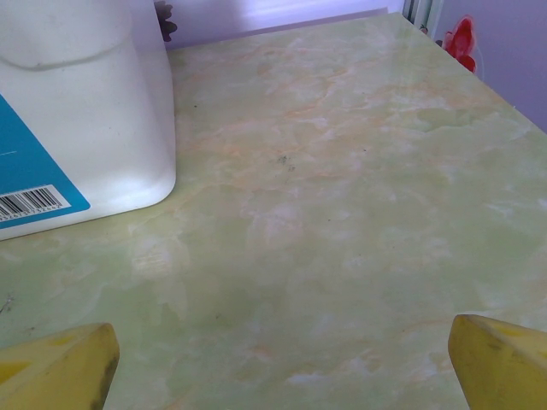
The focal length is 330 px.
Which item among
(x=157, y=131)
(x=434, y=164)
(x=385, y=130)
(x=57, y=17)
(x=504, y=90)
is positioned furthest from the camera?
(x=504, y=90)

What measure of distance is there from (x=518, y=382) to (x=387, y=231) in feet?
0.417

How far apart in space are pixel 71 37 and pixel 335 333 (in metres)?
0.167

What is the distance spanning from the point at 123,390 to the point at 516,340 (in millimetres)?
152

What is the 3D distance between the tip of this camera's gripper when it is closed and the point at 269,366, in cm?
6.8

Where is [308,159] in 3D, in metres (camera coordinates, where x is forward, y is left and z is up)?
(0.238, -0.024, 0.033)

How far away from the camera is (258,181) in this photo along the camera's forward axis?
228 mm

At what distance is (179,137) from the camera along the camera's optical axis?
0.267 m

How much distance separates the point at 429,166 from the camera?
0.225m

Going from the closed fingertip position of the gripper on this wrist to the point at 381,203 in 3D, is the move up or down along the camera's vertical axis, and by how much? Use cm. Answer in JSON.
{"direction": "up", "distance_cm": 3.8}

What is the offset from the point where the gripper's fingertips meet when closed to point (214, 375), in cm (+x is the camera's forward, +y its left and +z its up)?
(5.6, 2.9, -4.0)

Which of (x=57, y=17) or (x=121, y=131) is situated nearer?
(x=57, y=17)

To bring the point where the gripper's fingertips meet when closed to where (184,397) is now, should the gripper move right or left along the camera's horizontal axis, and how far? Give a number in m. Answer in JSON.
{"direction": "left", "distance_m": 0.042}

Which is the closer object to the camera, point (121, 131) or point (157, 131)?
point (121, 131)

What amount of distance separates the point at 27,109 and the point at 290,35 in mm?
307

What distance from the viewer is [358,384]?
0.467ft

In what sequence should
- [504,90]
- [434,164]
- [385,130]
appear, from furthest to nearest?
[504,90] → [385,130] → [434,164]

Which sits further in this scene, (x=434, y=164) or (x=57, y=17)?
(x=434, y=164)

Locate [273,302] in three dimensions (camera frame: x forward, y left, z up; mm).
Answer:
(170, 1, -50)

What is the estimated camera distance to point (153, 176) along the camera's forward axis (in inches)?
7.78

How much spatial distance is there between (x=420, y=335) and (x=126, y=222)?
18.0 cm

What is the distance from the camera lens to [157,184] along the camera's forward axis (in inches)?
8.08

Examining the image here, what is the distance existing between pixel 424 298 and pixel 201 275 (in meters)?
0.117

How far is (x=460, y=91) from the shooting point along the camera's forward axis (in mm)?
280

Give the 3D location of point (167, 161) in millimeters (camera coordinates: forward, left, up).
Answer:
(207, 67, 28)

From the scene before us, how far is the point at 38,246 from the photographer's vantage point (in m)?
0.205

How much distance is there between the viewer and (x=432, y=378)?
0.141m
